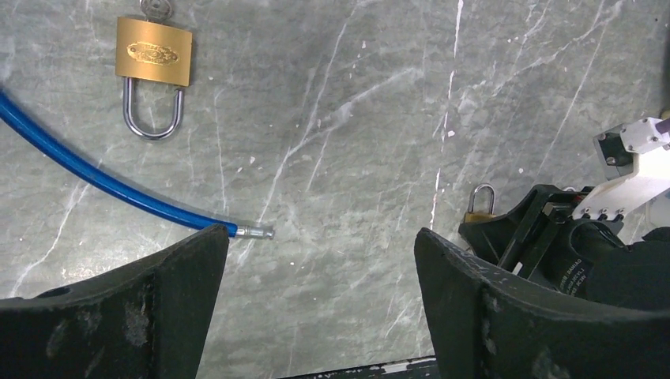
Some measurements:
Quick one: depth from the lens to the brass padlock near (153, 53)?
Close to 24.0 centimetres.
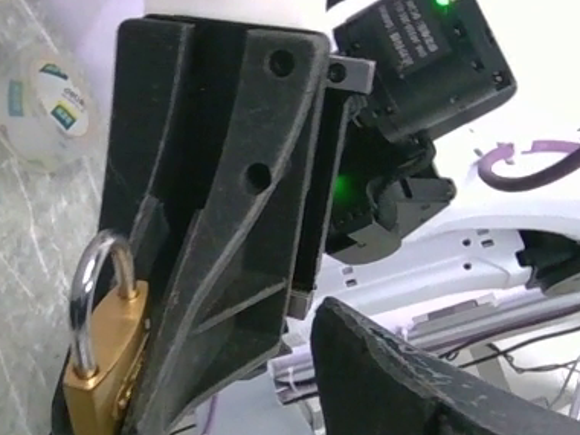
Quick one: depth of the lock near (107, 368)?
Close to 14.6 centimetres.
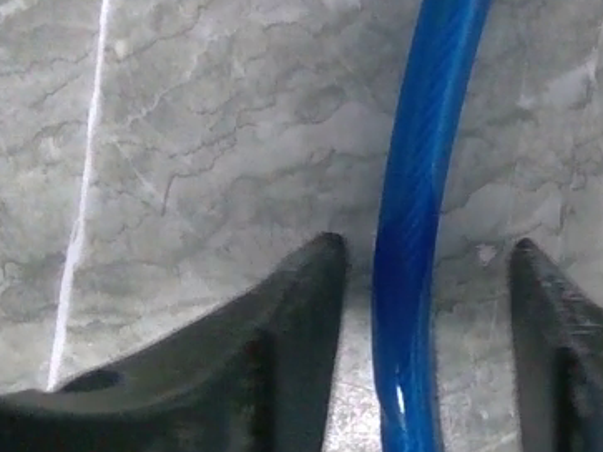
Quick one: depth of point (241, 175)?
Close to 15.6 centimetres.
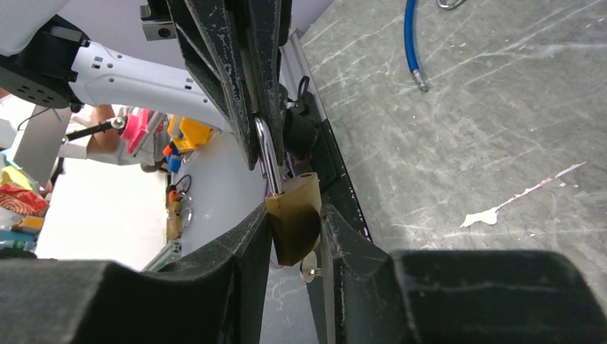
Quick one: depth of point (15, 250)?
Close to 199.0 centimetres.
